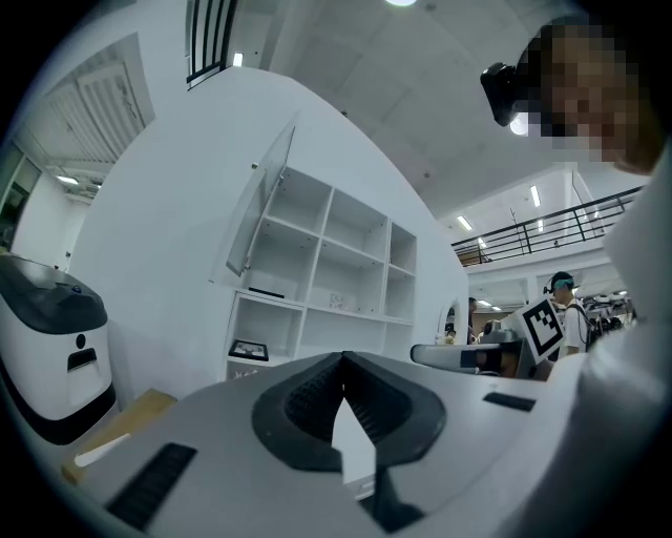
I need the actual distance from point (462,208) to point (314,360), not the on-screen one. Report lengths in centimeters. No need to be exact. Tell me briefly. The straight-line distance between point (462,208) and point (314,360) is 642 cm.
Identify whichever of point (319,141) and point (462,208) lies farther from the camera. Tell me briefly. Out of point (319,141) and point (462,208), the one further from the camera is point (462,208).
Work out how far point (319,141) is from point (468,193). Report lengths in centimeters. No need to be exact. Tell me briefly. The vector from point (319,141) to point (468,193) has a length of 537 cm.
